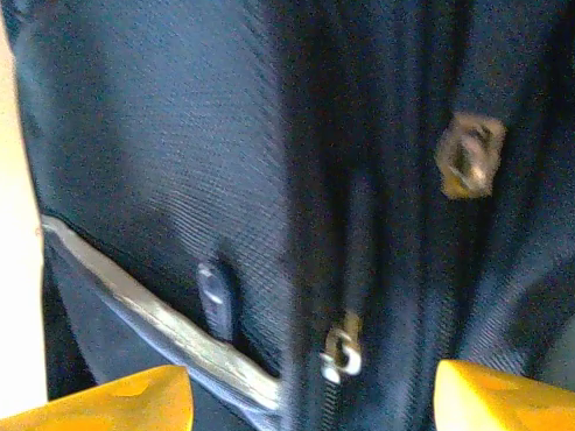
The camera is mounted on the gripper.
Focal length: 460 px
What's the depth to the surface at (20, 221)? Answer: 590 millimeters.
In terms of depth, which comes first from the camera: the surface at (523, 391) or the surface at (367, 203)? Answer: The surface at (523, 391).
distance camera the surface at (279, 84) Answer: 90 millimeters.
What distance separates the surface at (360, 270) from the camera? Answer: 100 millimeters.
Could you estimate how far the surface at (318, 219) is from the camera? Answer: 95 millimeters.
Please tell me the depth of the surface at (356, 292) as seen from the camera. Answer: 102 millimeters.
